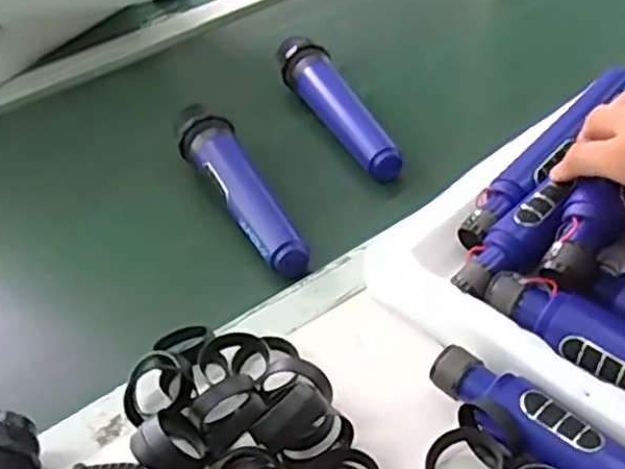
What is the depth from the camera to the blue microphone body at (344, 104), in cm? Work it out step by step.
Opposite edges: (283, 42), (401, 171)
Physical span parallel to the image plane ≈ 15.6 cm
Span in pixels = sqrt((401 - 283)^2 + (171 - 42)^2) = 175 px
Focal length ≈ 730 px
Distance from the camera = focal length * physical span / span in pixels = 730 * 15.6 / 175 = 65.1 cm
